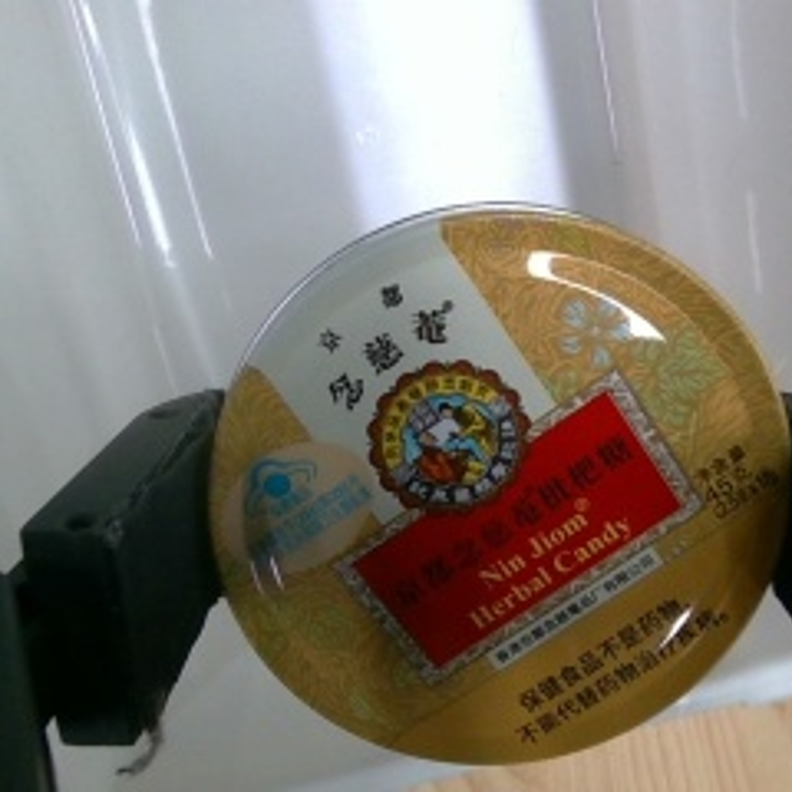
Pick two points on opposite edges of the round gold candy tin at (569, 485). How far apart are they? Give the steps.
Physical size: about 6.5 cm
Edge pixels: (212, 485), (783, 485)
Size in pixels = 783 - 212 = 571 px
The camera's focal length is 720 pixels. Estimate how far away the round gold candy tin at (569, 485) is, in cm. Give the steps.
Distance from the camera = focal length * physical size / size in pixels = 720 * 6.5 / 571 = 8.2 cm
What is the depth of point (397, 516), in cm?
7.9
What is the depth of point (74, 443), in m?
0.221
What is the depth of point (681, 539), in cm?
8.1
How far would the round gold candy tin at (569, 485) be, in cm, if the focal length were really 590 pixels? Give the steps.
Distance from the camera = focal length * physical size / size in pixels = 590 * 6.5 / 571 = 6.7 cm
